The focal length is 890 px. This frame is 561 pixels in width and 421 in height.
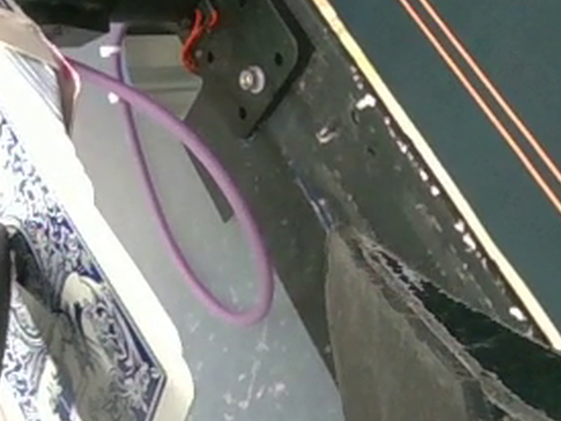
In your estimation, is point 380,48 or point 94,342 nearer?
point 94,342

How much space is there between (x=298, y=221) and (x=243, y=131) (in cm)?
5.7

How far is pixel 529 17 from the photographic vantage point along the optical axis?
32.9 cm

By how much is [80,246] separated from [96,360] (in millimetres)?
16

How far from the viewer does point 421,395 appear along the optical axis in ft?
0.32

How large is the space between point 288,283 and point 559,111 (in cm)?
17.3

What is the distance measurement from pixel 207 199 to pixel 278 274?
70 millimetres

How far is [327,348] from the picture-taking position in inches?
17.07

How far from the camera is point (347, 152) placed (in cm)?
41.0

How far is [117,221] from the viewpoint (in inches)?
22.81

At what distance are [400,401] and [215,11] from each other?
1.243ft

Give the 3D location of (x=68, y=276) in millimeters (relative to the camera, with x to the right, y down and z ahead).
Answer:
(-31, 10, 128)

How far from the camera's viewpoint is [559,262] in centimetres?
33.5

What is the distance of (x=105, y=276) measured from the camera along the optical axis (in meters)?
0.12

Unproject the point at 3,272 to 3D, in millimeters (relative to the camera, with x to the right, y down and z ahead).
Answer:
(-42, 9, 132)

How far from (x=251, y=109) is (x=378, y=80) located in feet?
0.27

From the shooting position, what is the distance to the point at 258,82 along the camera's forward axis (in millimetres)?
443

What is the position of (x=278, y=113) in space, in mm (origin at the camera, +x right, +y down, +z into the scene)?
(-2, -49, 443)

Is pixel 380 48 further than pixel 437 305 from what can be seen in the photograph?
Yes

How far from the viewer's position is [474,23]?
13.67 inches
